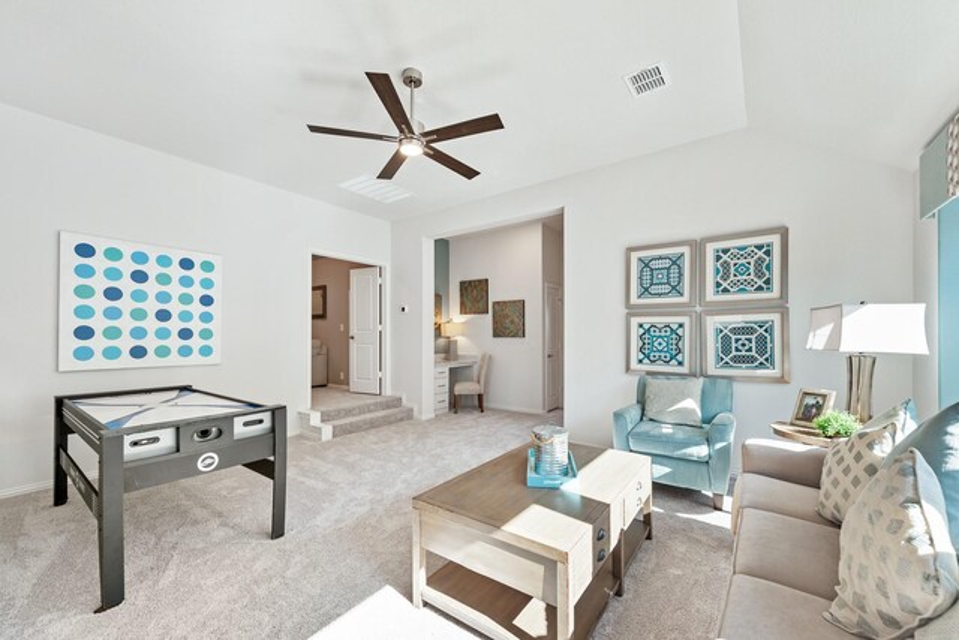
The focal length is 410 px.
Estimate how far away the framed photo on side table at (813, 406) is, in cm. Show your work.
Opposite edges: (794, 408), (833, 407)
Real size ≈ 24.3 cm
Size in the image = √((833 − 794)² + (408 − 407)²) = 39 px
Depth = focal length × real size / size in the image = 410 × 24.3 / 39 = 255.5 cm
